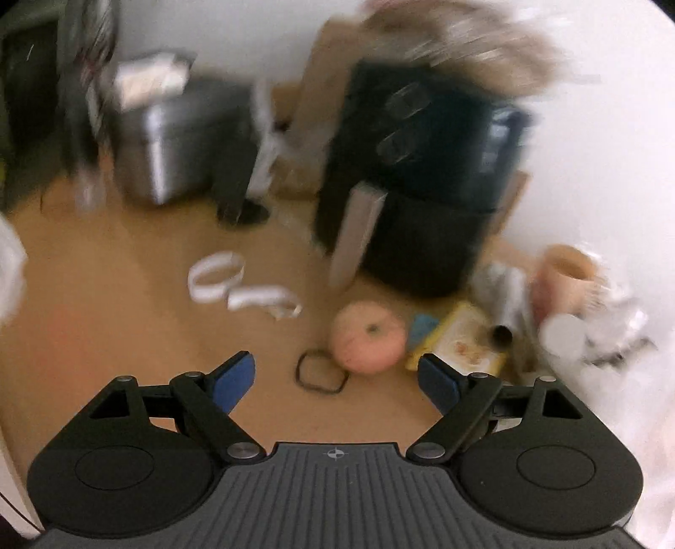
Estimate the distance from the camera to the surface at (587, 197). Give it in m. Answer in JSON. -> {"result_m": 0.499}
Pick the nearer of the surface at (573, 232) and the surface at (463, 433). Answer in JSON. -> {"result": "surface at (463, 433)"}
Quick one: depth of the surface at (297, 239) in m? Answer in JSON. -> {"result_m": 0.479}
